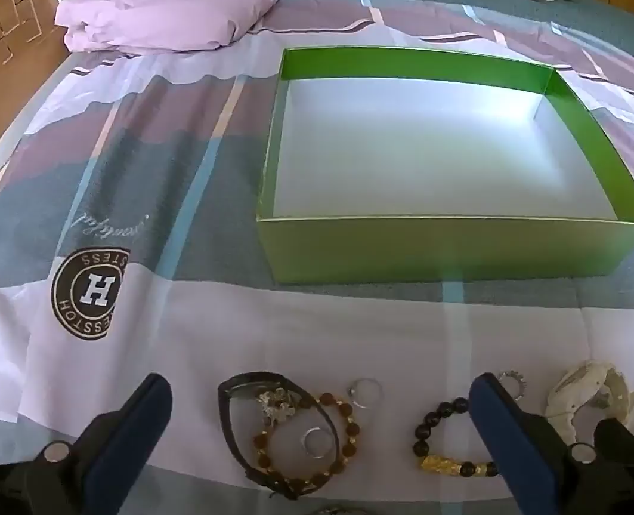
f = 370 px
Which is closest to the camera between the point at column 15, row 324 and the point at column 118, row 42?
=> The point at column 15, row 324.
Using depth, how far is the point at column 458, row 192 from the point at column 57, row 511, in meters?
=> 0.310m.
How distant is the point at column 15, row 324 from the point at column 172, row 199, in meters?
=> 0.183m.
